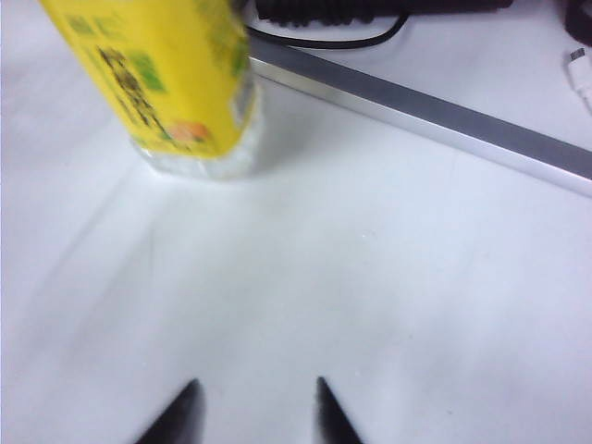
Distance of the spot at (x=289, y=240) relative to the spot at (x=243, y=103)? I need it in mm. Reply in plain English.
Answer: It comes to 65 millimeters.
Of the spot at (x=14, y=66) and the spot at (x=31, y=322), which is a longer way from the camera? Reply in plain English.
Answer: the spot at (x=14, y=66)
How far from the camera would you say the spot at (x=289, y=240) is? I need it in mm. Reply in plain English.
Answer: 193 millimeters, roughly.
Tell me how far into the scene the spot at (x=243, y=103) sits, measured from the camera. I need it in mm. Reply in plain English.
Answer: That's 186 millimeters.
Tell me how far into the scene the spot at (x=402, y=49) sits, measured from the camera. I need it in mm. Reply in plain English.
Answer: Approximately 235 millimeters.
